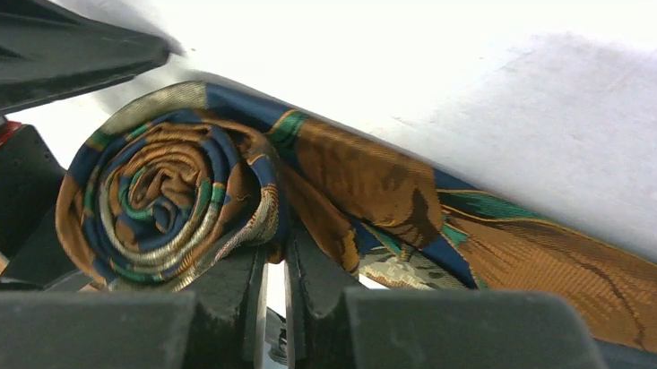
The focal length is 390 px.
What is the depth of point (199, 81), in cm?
12.3
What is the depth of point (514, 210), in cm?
8.8
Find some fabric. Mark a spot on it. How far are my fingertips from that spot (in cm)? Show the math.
Where the fingertips would meet: at (275, 223), depth ~ 14.9 cm
Fabric: at (209, 163), depth ~ 11.5 cm
Forward = object depth - fingertip depth = 11.5 - 14.9 = -3.4 cm
Right of the fingertips ~ -1.9 cm
Down from the fingertips ~ -2.2 cm
Distance = sqrt(forward**2 + right**2 + down**2) = sqrt((-3.4)**2 + (-1.9)**2 + (-2.2)**2) = 4.5 cm
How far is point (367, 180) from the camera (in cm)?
10.6
